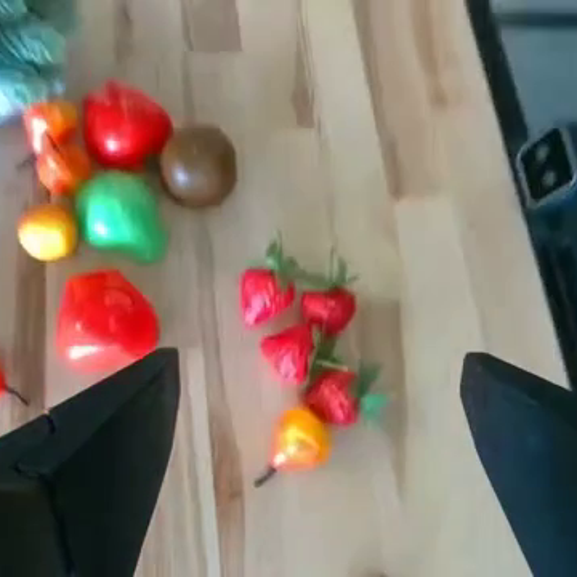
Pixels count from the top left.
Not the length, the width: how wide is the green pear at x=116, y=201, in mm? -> approx. 45 mm
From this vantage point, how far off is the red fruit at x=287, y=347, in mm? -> approx. 285 mm
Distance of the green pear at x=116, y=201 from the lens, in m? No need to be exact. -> approx. 0.30 m
